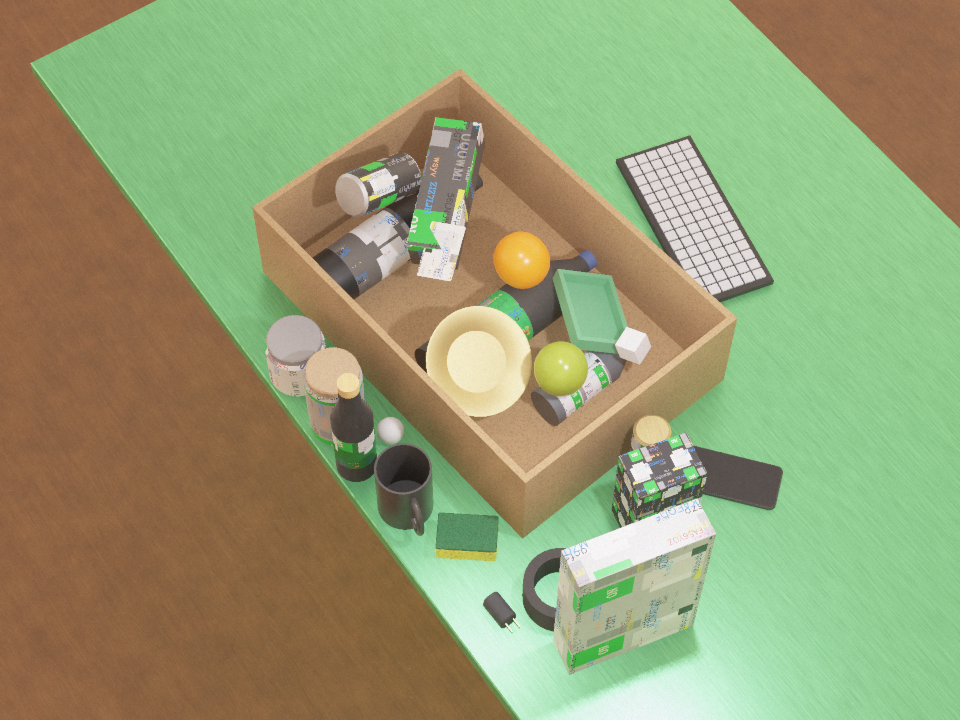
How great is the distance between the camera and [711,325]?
273.7 cm

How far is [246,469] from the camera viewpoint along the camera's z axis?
12.360 ft

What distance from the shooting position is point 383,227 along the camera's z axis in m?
2.860

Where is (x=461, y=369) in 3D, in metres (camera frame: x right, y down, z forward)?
(-0.027, 0.014, 2.742)

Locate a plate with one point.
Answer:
[480,360]

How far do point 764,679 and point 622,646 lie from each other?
199 millimetres

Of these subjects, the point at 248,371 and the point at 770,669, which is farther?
the point at 248,371

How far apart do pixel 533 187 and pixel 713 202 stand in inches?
11.27

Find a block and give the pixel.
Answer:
(633, 345)

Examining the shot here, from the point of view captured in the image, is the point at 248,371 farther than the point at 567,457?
Yes

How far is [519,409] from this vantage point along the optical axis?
2.799 meters

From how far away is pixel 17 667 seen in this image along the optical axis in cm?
355.0

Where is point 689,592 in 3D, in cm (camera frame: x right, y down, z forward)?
(27.6, 30.7, 251.2)

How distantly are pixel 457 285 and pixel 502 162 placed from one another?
0.214 m

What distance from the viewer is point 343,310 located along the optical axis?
272.8 cm

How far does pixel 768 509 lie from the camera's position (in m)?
2.714

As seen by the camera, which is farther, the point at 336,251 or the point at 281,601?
the point at 281,601

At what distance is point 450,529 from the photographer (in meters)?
2.662

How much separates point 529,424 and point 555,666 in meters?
0.377
